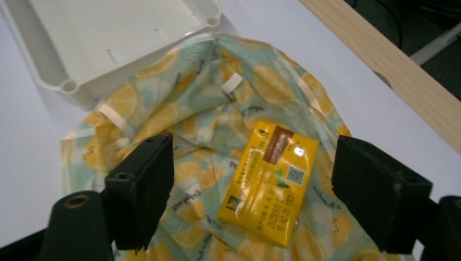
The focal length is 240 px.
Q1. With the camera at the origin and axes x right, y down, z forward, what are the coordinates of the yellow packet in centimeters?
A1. [2.2, 2.8, 13.2]

